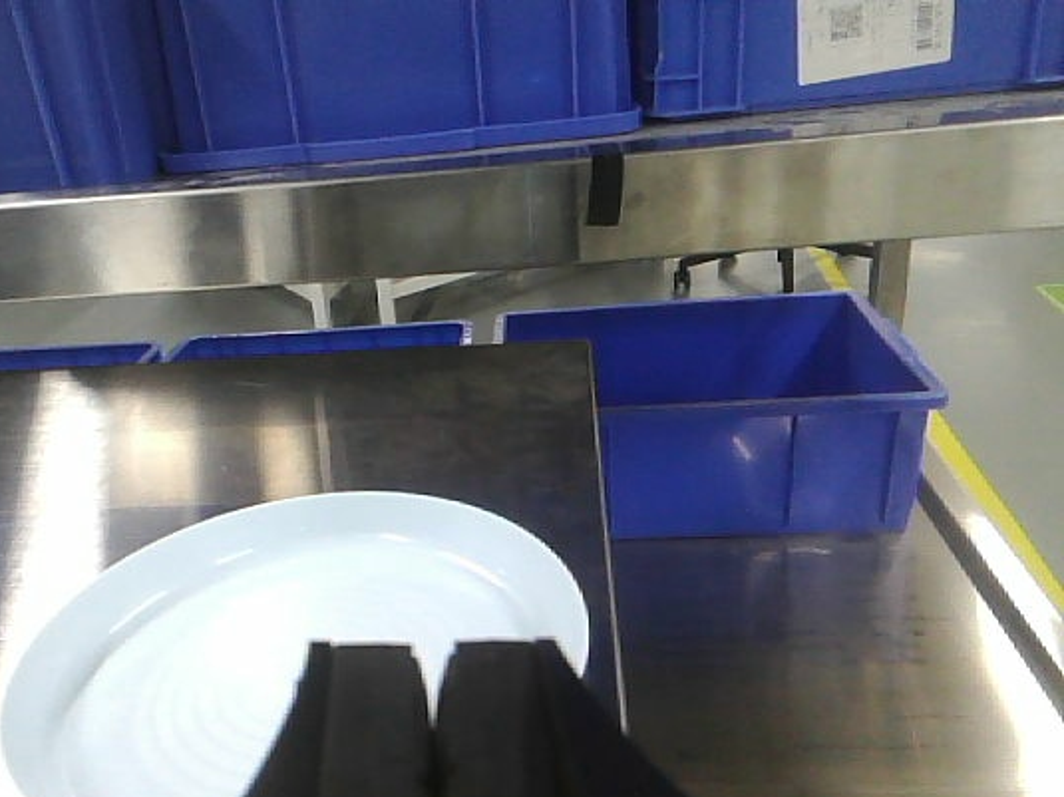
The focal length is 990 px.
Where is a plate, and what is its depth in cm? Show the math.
Pixel: (146, 704)
Edges: (24, 792), (515, 527)
Size in the image = sqrt((515 - 24)^2 + (792 - 527)^2) = 558 px
Actual size ≈ 18.0 cm
Distance = focal length * actual size / size in the image = 990 * 18.0 / 558 = 31.9 cm
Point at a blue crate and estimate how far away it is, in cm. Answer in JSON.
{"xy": [760, 416], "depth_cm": 108.5}
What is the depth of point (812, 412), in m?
1.07
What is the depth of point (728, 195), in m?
0.55
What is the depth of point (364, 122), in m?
0.76
